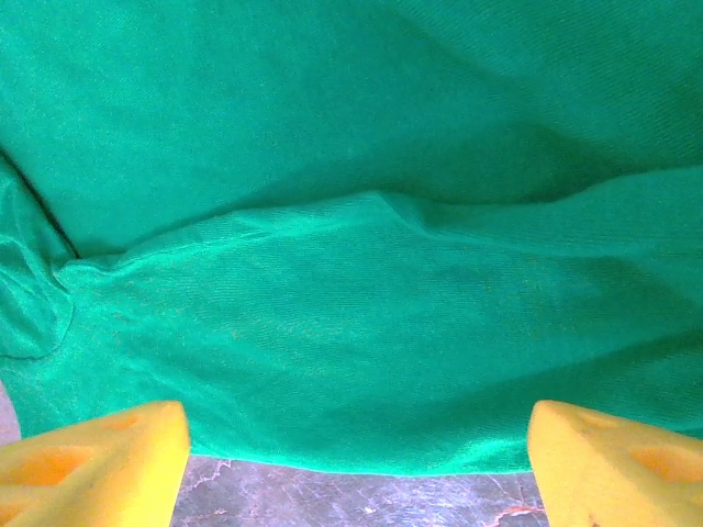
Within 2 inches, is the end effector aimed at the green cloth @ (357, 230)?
Yes
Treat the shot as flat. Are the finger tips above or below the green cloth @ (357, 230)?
Below
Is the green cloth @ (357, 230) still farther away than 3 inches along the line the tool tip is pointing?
No
